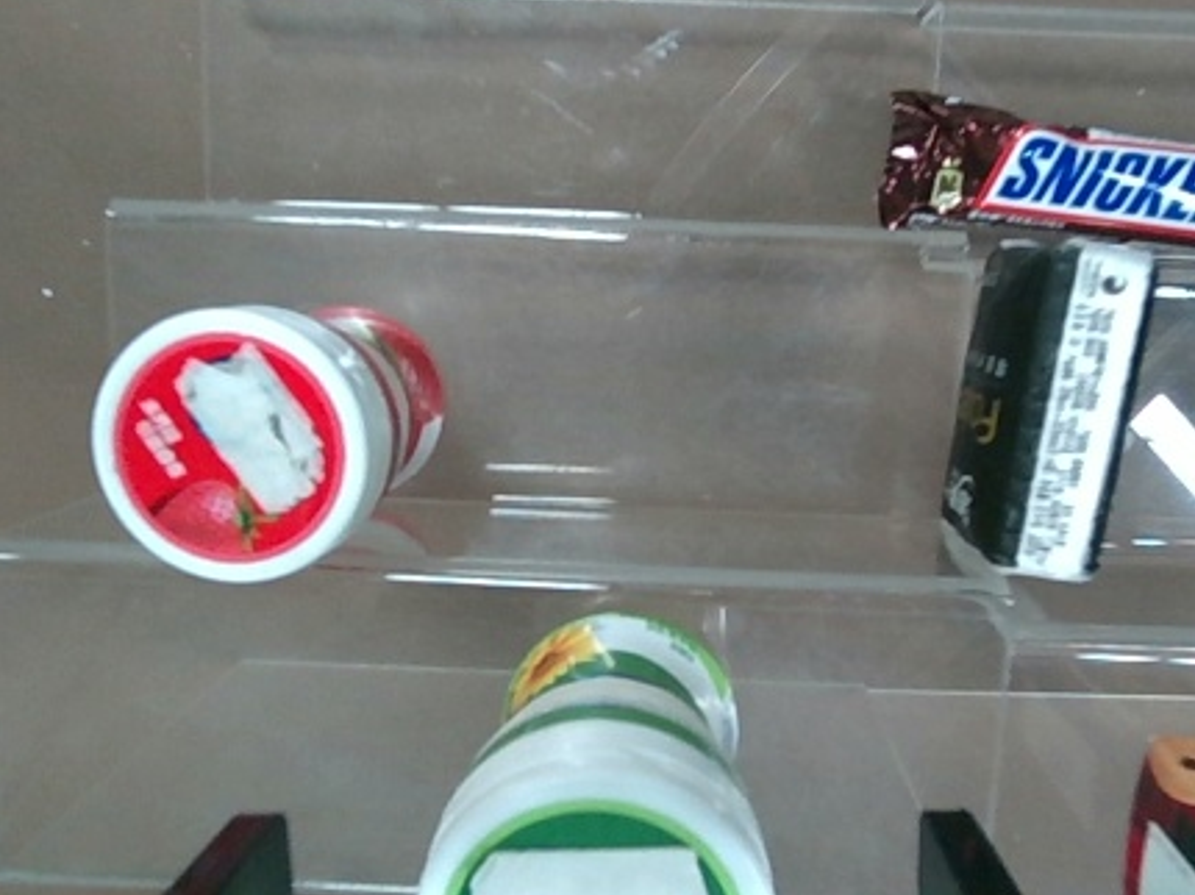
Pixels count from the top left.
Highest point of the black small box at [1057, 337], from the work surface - 14 centimeters
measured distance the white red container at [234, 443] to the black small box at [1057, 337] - 17 centimeters
